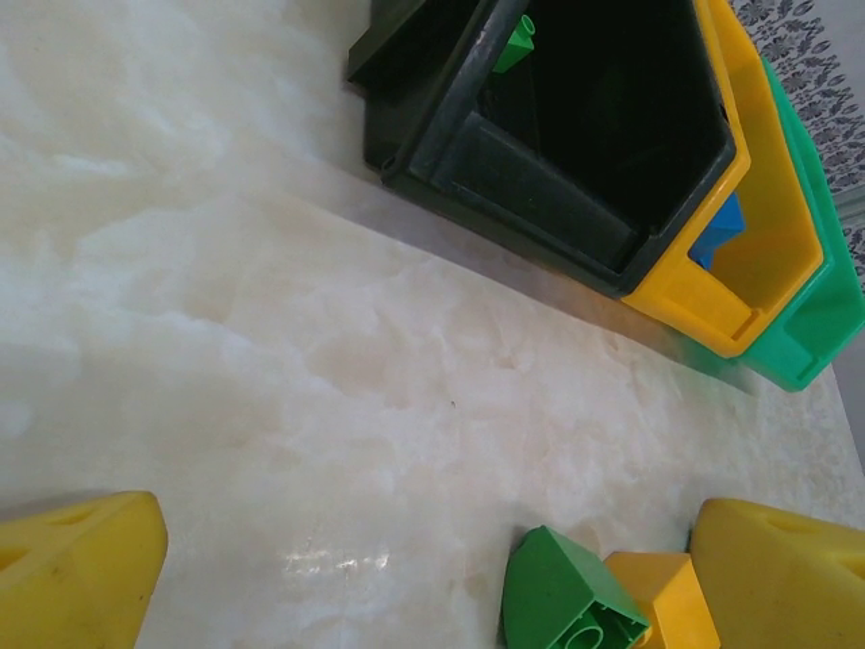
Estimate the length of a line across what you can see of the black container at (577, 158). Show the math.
Actual span ≈ 13.1 cm
Edge pixels: (365, 148), (734, 148)
Span in the image = 734 - 365 = 369 px
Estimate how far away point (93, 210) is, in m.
0.113
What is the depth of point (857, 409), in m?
0.667
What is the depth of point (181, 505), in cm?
10.9
